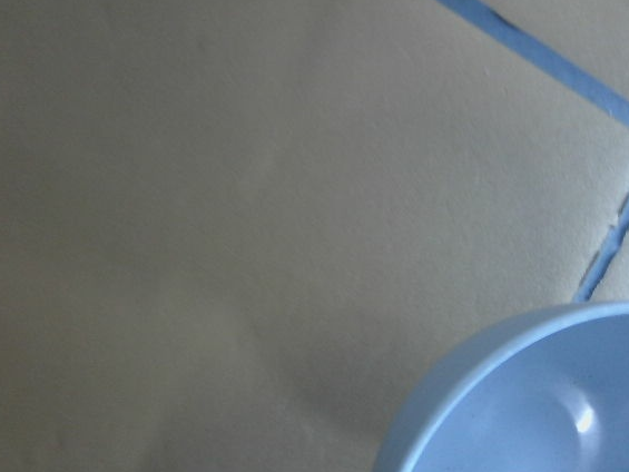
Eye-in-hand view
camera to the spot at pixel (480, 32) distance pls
21.1 cm.
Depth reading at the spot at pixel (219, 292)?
20.1 cm.
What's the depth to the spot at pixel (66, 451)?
19.6 cm.
